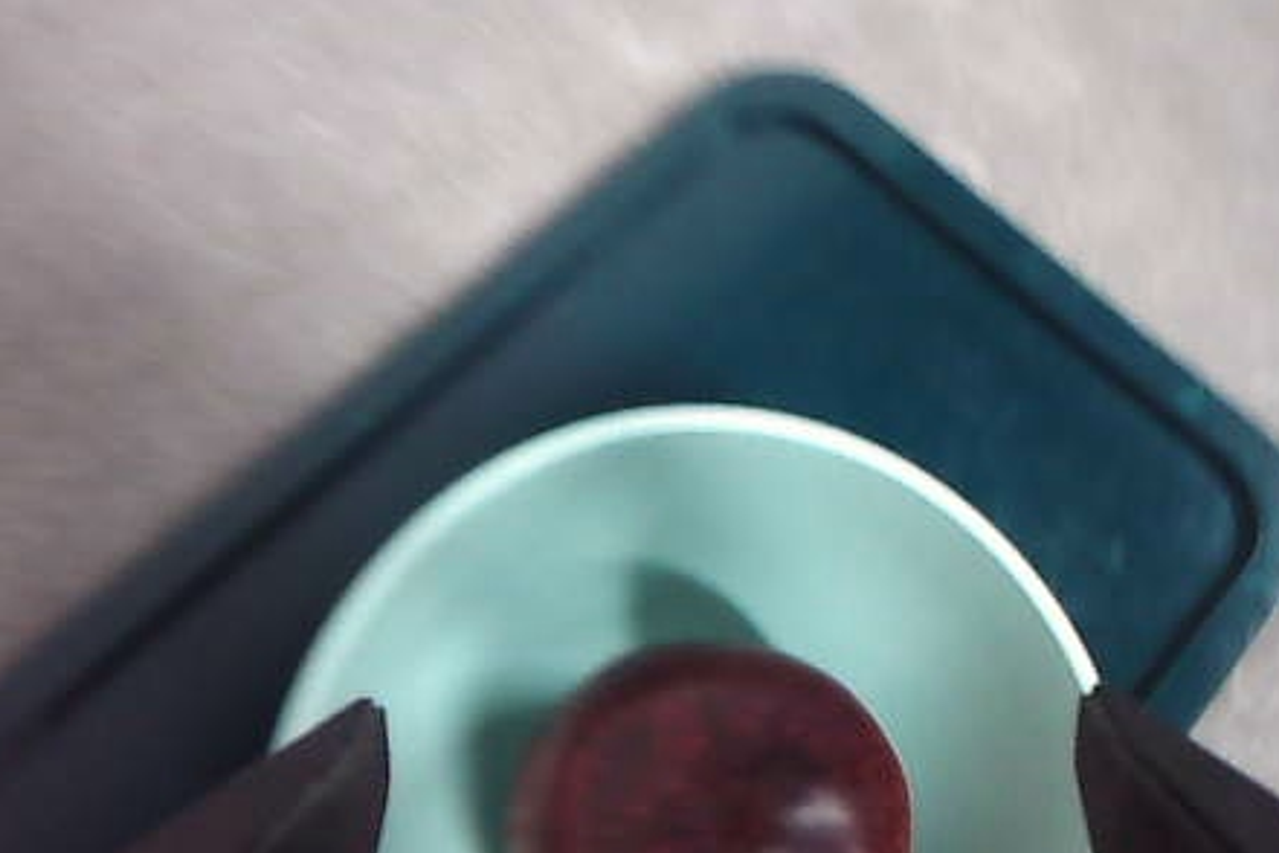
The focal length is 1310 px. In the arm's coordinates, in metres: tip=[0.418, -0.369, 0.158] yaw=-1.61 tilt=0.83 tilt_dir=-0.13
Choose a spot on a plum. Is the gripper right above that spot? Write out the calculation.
Plum: at (709, 845)
Where the gripper would land: (698, 846)
Error right in the picture ≈ 0.002 m
Error up in the picture ≈ 0.000 m
Picture right, in the arm's axes = (cos(yaw), sin(yaw)) = (cos(-1.61), sin(-1.61)) = (-0.039, -0.999)
Picture up, in the arm's axes = (-sin(yaw), cos(yaw)) = (0.999, -0.039)
Move = error right × picture right + error up × picture up = 0.002 × (-0.039, -0.999) + 0.000 × (0.999, -0.039) = (0.000, -0.002) m
Target = tip + move = (0.418, -0.369) + (0.000, -0.002) = (0.418, -0.371) m
Length of the move = √(0.000² + (-0.002)²) = 0.002 m
Lined up (within 0.02 m)? 0.002 < 0.02, so yes
